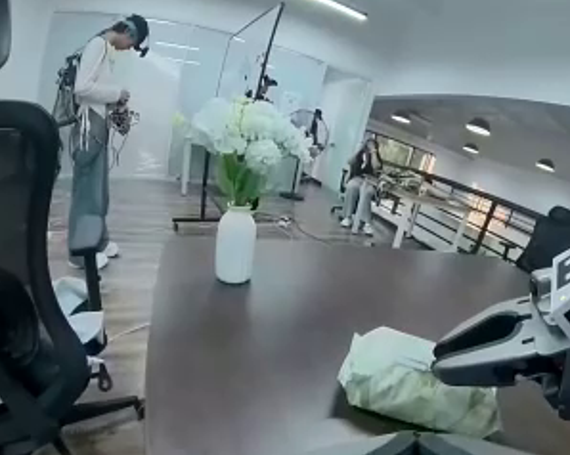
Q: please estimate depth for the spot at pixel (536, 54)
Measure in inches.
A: ~86.2 in
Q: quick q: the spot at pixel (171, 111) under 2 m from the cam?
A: No
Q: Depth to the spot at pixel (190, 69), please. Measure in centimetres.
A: ~457.7 cm
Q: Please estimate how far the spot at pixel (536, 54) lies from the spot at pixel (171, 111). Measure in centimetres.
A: ~486.7 cm
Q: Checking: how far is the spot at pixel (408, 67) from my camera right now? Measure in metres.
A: ~4.249 m
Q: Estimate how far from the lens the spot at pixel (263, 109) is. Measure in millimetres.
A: ~416 mm
